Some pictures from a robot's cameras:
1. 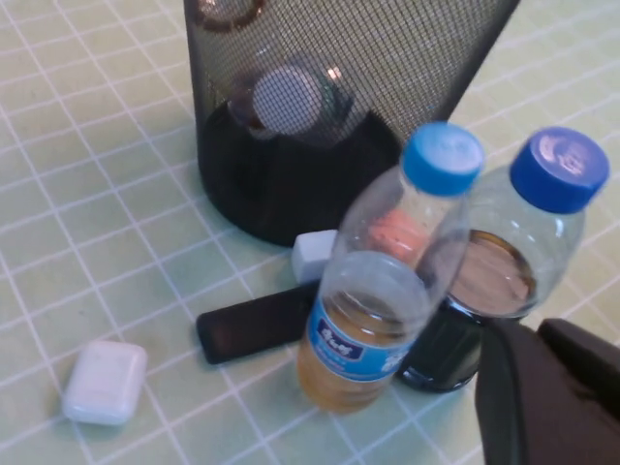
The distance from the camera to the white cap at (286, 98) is 36.6 cm.
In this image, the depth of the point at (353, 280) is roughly 28.7 cm.
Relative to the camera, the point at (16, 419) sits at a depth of 36.1 cm.
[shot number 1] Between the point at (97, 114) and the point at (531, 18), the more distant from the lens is the point at (531, 18).
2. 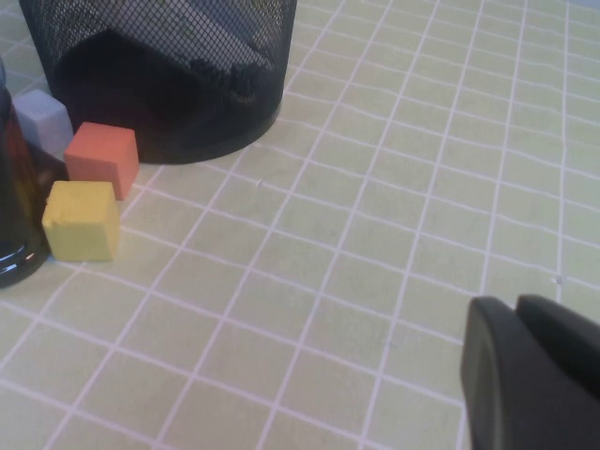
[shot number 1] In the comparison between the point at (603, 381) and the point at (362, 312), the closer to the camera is the point at (603, 381).
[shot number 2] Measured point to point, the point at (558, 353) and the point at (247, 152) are 38.2 cm apart.
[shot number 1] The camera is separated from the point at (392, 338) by 30.3 cm.
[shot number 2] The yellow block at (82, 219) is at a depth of 34.2 cm.
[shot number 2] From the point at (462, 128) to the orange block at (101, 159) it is 30.8 cm.
